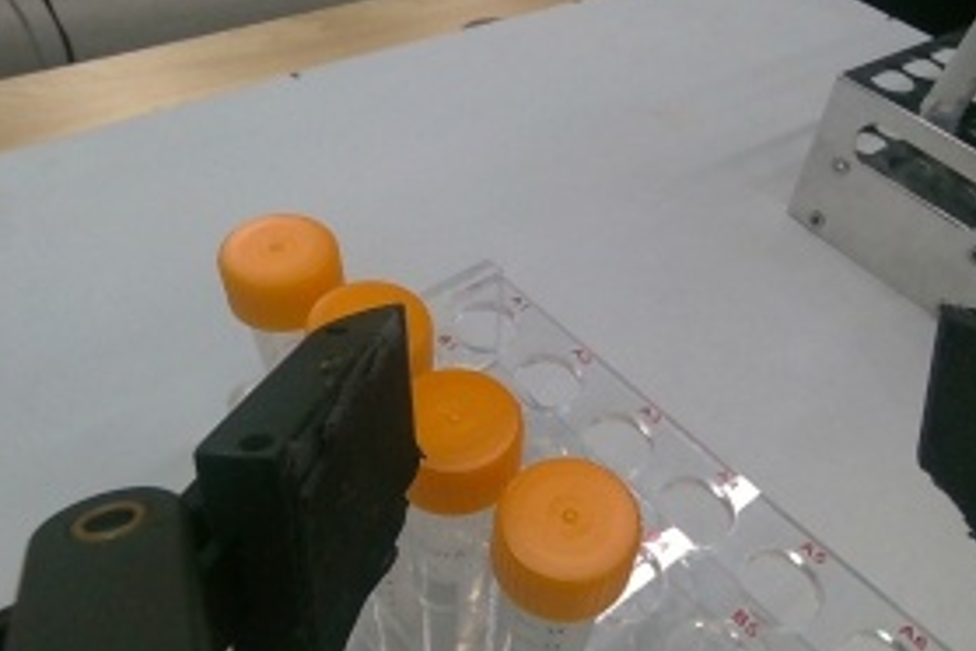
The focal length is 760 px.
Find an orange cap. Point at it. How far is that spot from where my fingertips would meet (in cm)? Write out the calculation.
Where the fingertips would meet: pixel (658, 356), depth ≈ 11.2 cm
Orange cap: pixel (568, 526), depth ≈ 10.4 cm
Ahead = object depth − fingertip depth = 10.4 − 11.2 = -0.8 cm
Right of the fingertips ≈ -1.3 cm
Down from the fingertips ≈ 2.3 cm
Straight-line distance = √(ahead² + right² + down²) = √((-0.8)² + (-1.3)² + 2.3²) = 2.8 cm
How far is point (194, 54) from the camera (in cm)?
43.9
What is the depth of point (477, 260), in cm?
32.0
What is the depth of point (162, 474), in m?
0.23
